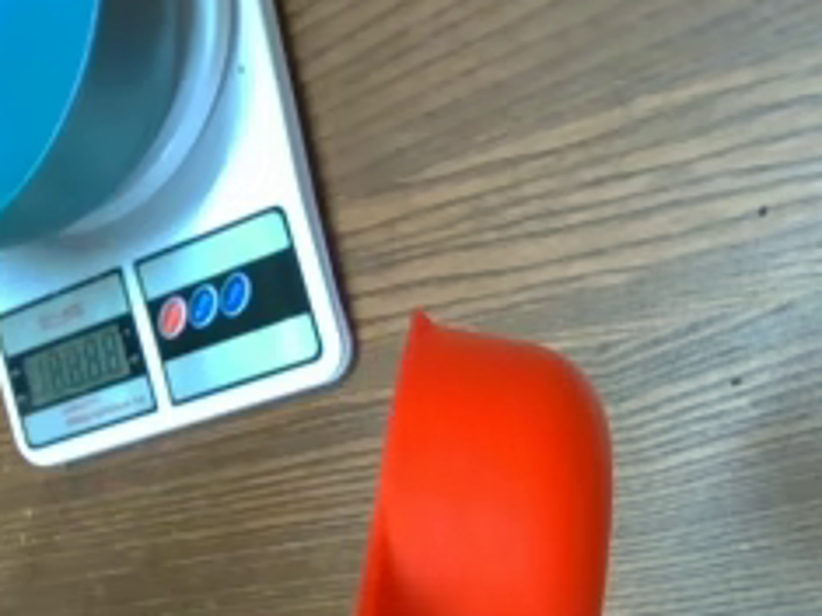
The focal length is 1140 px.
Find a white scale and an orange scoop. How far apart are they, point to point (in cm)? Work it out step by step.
White scale: pixel (166, 320), depth ≈ 41.6 cm
Orange scoop: pixel (491, 519), depth ≈ 13.3 cm
Offset across the image ≈ 9.9 cm
Depth offset = 41.6 - 13.3 = 28.3 cm
Total distance = √(offset across the image² + depth offset²) = √(9.9² + 28.3²) = 30.0 cm
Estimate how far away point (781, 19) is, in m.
0.338
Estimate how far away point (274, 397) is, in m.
0.403
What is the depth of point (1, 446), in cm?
47.8
